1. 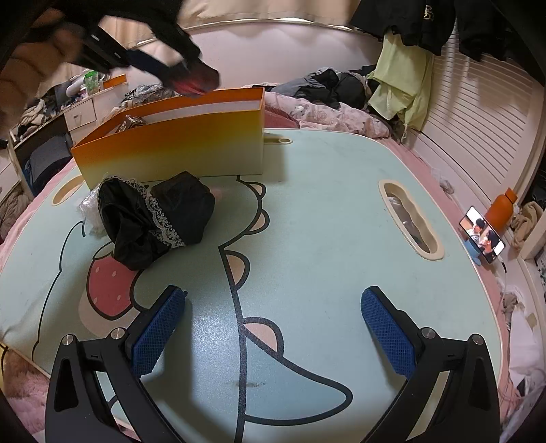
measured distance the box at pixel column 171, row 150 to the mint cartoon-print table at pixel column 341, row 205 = 17.1 centimetres
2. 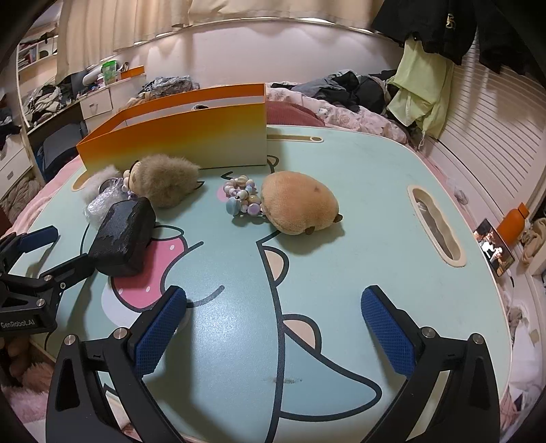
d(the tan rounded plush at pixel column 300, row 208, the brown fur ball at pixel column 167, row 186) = 10.9 centimetres
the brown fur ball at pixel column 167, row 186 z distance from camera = 15.4 centimetres
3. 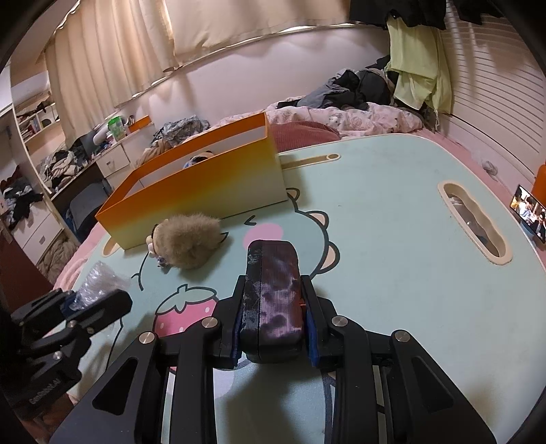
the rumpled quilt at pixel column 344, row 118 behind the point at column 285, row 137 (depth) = 18.2 centimetres
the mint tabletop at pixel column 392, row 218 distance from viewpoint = 14.8 centimetres
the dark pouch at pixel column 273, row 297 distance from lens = 8.1 centimetres
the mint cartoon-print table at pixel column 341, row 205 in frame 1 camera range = 17.7 centimetres
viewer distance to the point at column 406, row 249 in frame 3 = 12.4 centimetres
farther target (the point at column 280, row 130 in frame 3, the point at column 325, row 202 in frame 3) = The point at column 280, row 130 in frame 3
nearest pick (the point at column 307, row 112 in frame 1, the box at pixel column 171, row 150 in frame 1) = The box at pixel column 171, row 150 in frame 1
